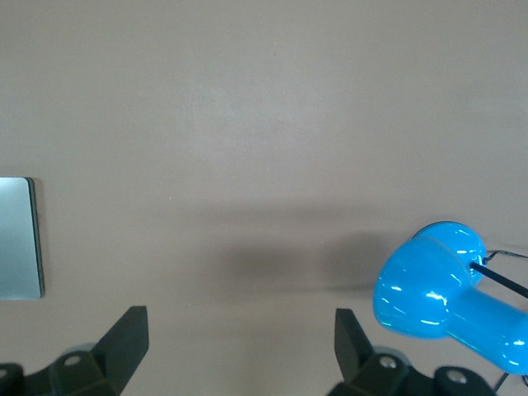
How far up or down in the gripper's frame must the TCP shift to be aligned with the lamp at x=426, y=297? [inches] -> You'd move 2.0in down.
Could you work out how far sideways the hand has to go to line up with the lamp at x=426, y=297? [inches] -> About 6.6in right.
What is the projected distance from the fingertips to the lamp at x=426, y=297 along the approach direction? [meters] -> Close to 0.137m.
